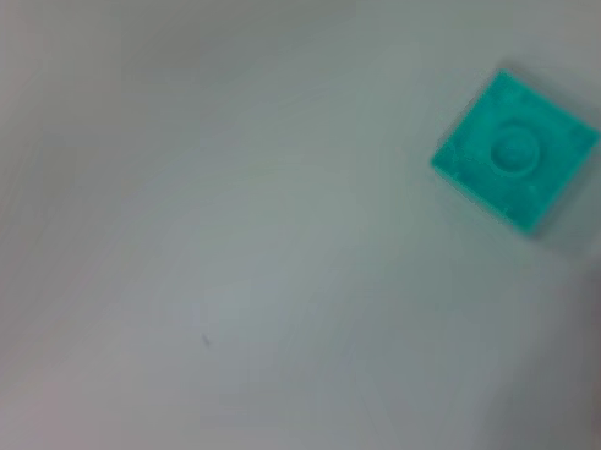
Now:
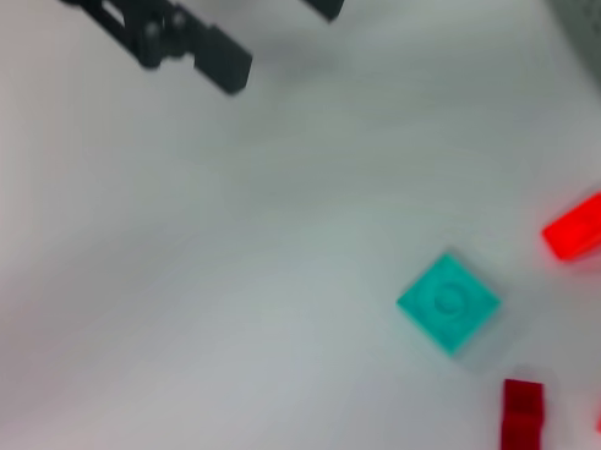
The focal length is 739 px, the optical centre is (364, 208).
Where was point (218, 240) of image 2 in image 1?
[153, 108]
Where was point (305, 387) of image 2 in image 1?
[311, 307]
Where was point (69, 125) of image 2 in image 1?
out of view
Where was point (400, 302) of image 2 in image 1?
[437, 162]
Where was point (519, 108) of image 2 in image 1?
out of view
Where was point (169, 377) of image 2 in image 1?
[116, 318]
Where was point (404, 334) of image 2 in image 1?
[450, 209]
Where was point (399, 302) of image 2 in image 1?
[435, 162]
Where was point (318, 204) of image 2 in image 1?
[292, 29]
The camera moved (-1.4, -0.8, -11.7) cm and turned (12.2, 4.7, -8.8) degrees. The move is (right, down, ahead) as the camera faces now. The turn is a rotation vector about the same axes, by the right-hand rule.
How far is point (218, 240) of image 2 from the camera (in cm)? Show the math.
Match in image 1: (153, 108)
Lens distortion: small
Without the rotation = (153, 108) rotated by (-12.2, -4.7, 8.8) degrees = (95, 229)
Shift in x = 95 - 218 = -123 px
Pixels from centre = 95 - 364 = -269 px
Depth = (focal length * move right - pixels from centre * move ahead) / shift = (739 * (-1.4) - (-269) * (-11.7)) / (-123) = (-1034.6 - 3147.3) / (-123) = -4181.9 / (-123) = 34.0 cm
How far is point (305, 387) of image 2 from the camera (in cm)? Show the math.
Match in image 1: (311, 307)
Lens distortion: small
Without the rotation = (311, 307) rotated by (-12.2, -4.7, 8.8) degrees = (217, 461)
Shift in x = 217 - 305 = -88 px
Pixels from centre = 217 - 364 = -147 px
Depth = (focal length * move right - pixels from centre * move ahead) / shift = (739 * (-1.4) - (-147) * (-11.7)) / (-88) = (-1034.6 - 1719.9) / (-88) = -2754.5 / (-88) = 31.3 cm
